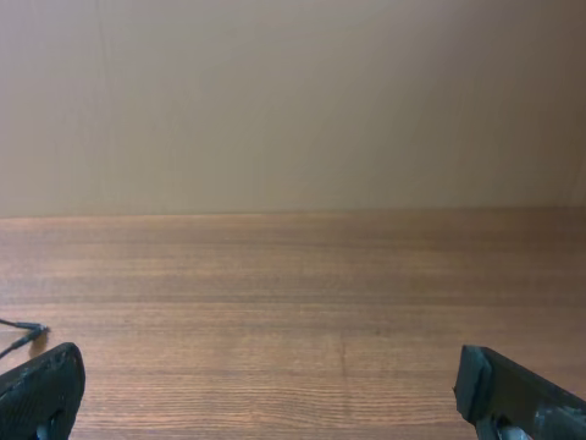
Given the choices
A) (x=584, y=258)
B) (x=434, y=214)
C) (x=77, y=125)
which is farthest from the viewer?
(x=434, y=214)

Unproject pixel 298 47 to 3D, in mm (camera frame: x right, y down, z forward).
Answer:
(7, -234, 536)

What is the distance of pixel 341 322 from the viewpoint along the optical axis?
39.7 centimetres

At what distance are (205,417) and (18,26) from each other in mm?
540

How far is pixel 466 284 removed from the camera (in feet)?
1.503

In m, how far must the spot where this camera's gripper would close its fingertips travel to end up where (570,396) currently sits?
0.058

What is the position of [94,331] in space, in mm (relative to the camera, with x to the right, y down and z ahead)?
(-193, 109, 377)

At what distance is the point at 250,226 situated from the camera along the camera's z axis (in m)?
0.590

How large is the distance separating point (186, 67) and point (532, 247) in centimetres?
52.7

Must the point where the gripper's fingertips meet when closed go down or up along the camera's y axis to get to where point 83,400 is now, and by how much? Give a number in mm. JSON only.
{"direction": "down", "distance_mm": 108}

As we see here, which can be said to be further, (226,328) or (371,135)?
(371,135)

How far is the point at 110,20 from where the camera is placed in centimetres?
50.5

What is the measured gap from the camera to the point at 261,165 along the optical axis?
60.6cm

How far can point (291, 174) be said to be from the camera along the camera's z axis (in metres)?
0.615

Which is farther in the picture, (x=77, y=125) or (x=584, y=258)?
(x=77, y=125)

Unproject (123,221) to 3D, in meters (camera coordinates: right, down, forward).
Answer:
(-0.262, 0.003, 0.601)

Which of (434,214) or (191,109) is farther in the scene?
(434,214)

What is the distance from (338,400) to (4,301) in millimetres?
373

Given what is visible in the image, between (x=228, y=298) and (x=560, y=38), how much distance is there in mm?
564

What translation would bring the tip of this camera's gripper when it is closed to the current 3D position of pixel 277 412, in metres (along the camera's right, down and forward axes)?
(-0.008, 0.111, 0.205)

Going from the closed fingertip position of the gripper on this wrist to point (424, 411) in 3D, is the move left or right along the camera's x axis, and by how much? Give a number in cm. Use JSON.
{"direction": "right", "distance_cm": 10.4}

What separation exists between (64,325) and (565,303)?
0.519 m

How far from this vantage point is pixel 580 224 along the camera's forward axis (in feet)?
1.986

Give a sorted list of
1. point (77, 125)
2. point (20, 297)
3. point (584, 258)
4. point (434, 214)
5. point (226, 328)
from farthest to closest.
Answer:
point (434, 214)
point (77, 125)
point (584, 258)
point (20, 297)
point (226, 328)

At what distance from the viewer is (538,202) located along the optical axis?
0.663 meters

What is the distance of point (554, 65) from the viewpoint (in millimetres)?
568

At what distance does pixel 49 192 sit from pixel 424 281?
564 mm
